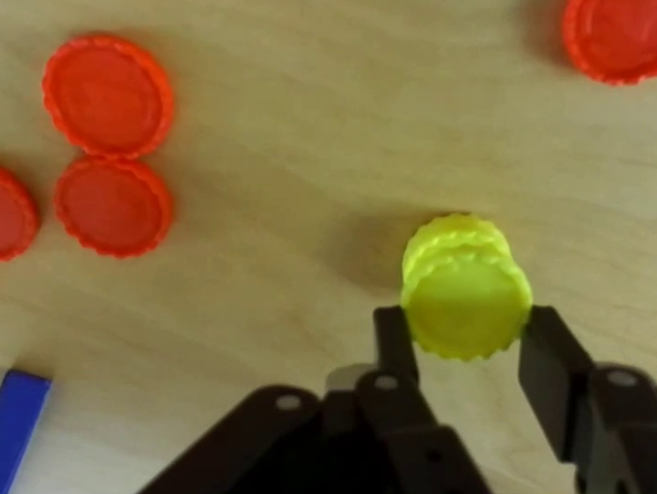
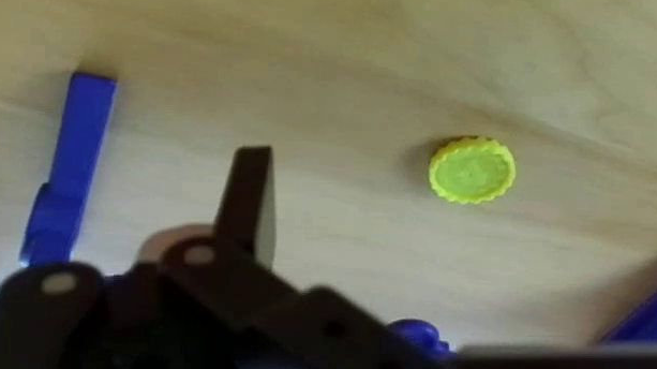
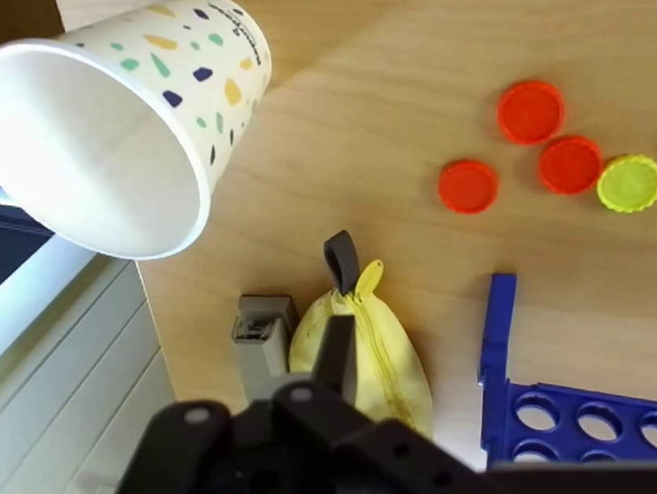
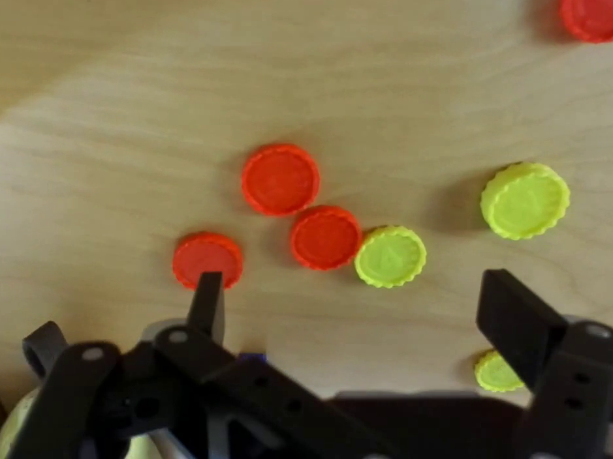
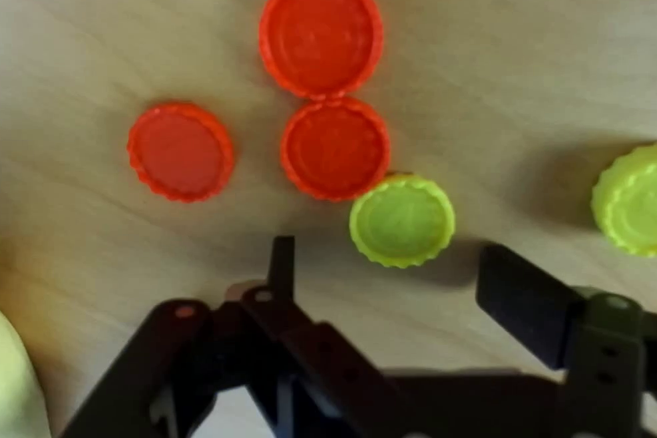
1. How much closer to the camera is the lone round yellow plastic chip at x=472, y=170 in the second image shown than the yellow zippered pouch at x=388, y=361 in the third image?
3.5 inches.
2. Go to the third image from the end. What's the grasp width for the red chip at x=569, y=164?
Approximately 1.3 inches.
